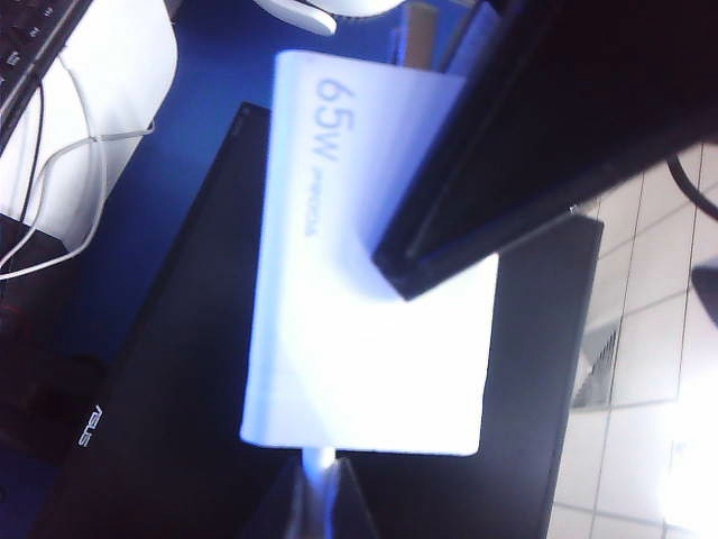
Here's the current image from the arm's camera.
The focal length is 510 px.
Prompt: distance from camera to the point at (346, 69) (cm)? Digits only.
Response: 9

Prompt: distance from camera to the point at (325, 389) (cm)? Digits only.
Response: 10

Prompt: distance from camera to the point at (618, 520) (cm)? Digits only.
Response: 239

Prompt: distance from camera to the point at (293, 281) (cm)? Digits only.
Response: 9

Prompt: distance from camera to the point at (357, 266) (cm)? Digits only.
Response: 9

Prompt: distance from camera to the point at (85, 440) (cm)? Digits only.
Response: 40

